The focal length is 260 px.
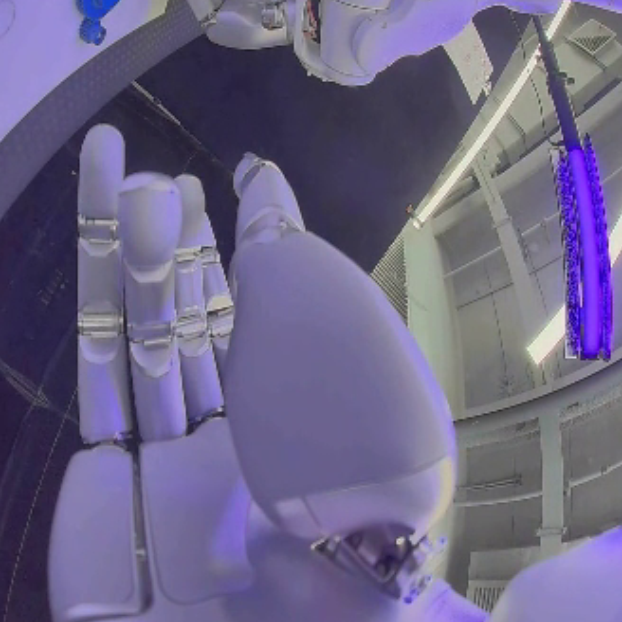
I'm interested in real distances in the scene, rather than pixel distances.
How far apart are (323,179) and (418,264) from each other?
1581mm

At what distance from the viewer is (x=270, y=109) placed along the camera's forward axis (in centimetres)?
85.1

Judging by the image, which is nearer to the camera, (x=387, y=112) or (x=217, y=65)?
(x=217, y=65)

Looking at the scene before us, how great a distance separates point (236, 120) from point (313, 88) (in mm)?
327

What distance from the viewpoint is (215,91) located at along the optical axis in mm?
770

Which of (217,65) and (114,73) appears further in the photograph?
(217,65)

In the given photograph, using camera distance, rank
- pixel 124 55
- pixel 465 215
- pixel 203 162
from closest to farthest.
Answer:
pixel 124 55, pixel 203 162, pixel 465 215

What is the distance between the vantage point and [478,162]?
2286 mm

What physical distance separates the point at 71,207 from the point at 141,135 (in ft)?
1.117

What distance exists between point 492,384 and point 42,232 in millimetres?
3295

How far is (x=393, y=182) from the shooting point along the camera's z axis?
1.106m

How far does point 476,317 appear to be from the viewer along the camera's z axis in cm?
260.0

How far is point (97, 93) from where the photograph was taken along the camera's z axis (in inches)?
7.88

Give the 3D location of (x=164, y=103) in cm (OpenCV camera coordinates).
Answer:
(-56.2, -63.8, 73.8)

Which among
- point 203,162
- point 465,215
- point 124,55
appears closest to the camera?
point 124,55

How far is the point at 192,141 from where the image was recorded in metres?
0.849

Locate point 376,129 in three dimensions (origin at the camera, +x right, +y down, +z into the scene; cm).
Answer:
(29.8, -60.3, 96.2)

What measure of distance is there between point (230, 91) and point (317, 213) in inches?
22.39

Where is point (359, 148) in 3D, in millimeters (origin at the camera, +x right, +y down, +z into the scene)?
(222, -546, 997)

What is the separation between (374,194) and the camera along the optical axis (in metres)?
1.124

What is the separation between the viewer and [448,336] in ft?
8.137

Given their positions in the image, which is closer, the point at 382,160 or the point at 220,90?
the point at 220,90

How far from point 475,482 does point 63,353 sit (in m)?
2.847
